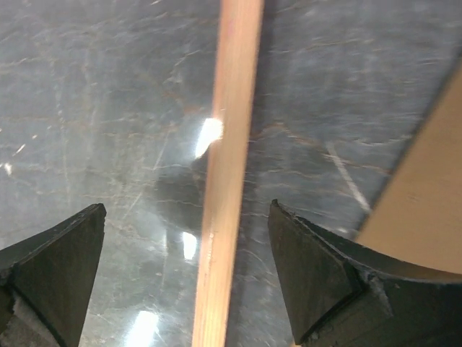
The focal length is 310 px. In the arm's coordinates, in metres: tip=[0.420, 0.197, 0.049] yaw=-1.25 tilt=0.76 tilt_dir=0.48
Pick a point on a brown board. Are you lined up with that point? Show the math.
Brown board: at (447, 181)
Spot straight below the gripper: (196, 193)
Offset right in the image ≈ 0.132 m
Offset up in the image ≈ 0.012 m
Image right, in the arm's axes = (cos(yaw), sin(yaw)) = (cos(-1.25), sin(-1.25)) = (0.315, -0.949)
Image up, in the arm's axes = (-sin(yaw), cos(yaw)) = (0.949, 0.315)
Move = offset right × image right + offset up × image up = 0.132 × (0.315, -0.949) + 0.012 × (0.949, 0.315) = (0.053, -0.121) m
Goal = tip + move = (0.420, 0.197) + (0.053, -0.121) = (0.473, 0.076) m
Length of the move = √(0.053² + (-0.121)²) = 0.132 m
Lined up (within 0.02 m)? 0.132 ≥ 0.02, so no
